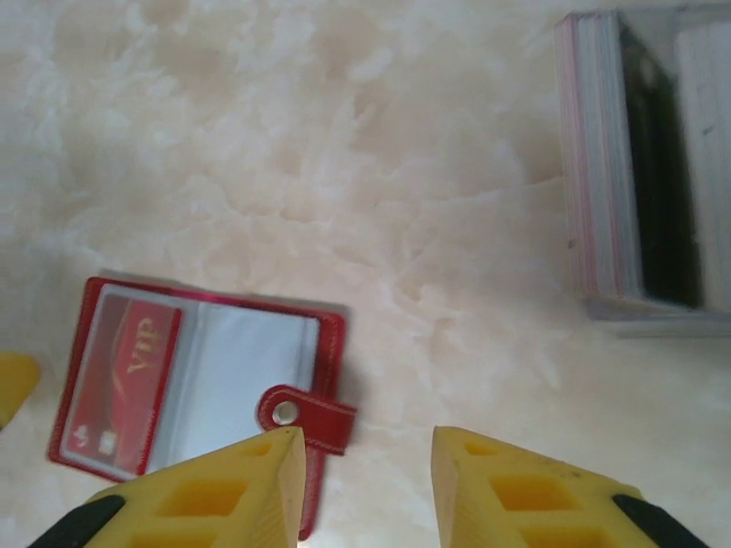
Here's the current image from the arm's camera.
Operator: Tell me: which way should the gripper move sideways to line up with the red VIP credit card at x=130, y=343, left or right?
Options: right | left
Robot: left
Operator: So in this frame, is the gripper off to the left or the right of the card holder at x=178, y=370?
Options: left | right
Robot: right
